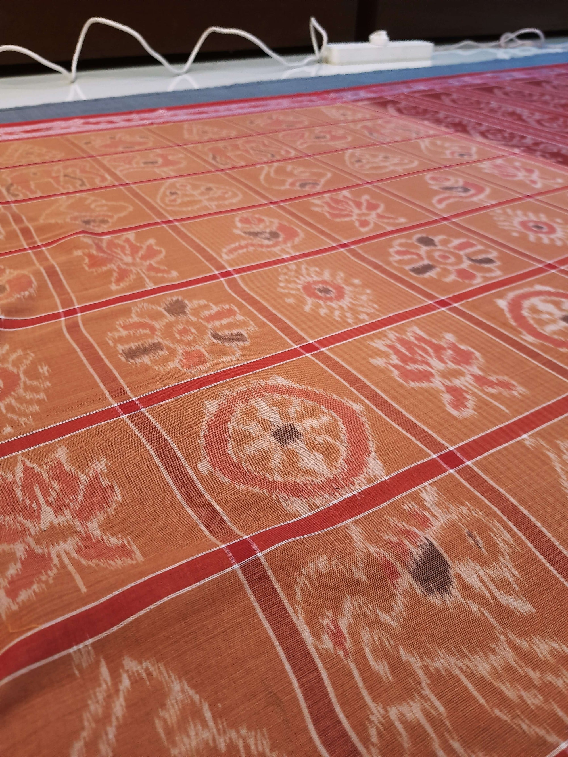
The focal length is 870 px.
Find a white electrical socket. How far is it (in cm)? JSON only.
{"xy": [377, 52], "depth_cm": 188.8}
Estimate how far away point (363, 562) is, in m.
0.50
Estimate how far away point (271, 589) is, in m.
0.48
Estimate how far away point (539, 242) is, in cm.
85.1
